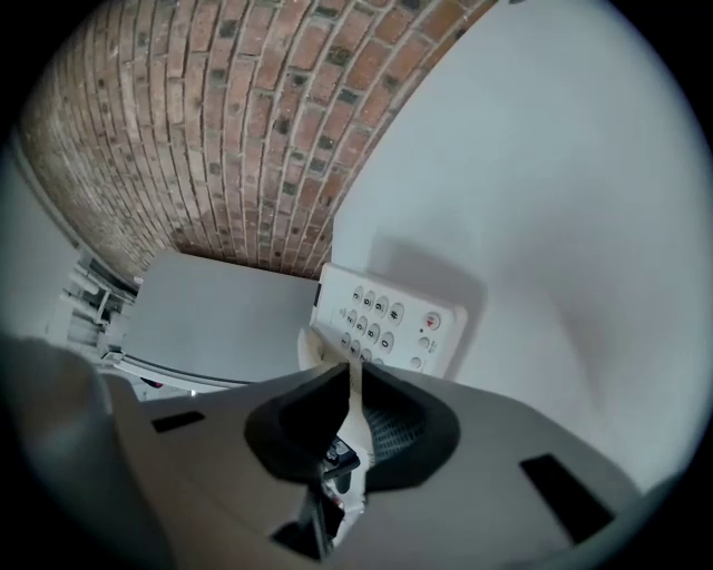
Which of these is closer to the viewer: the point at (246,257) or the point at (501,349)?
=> the point at (501,349)
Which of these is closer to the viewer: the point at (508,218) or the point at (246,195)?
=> the point at (508,218)
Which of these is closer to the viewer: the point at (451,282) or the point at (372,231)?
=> the point at (451,282)
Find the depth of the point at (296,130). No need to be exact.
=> 0.30 meters
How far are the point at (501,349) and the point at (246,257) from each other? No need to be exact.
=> 0.92 meters
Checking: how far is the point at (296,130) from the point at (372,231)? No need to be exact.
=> 0.31 meters
